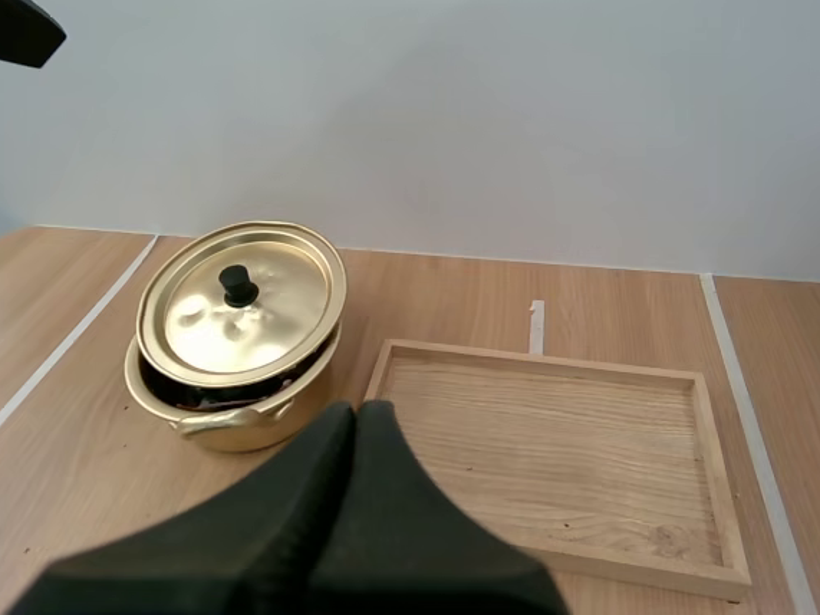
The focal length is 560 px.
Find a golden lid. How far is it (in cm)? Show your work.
Position in the image: (247, 299)
Opposite edges: (138, 338), (344, 270)
Span in the image = sqrt((344 - 138)**2 + (338 - 270)**2) = 217 px
Actual span ~ 16.9 cm
Distance = focal length * actual span / span in the image = 560 * 16.9 / 217 = 43.6 cm
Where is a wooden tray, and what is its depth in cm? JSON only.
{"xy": [588, 463], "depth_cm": 40.3}
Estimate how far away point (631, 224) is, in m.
0.541
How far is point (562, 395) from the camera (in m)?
0.449
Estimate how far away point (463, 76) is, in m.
0.475
